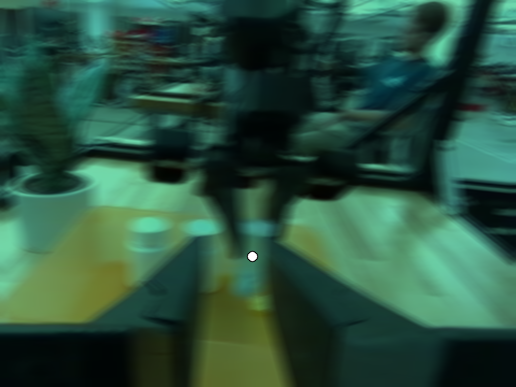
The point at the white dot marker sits 18 cm from the gripper's fingertips.
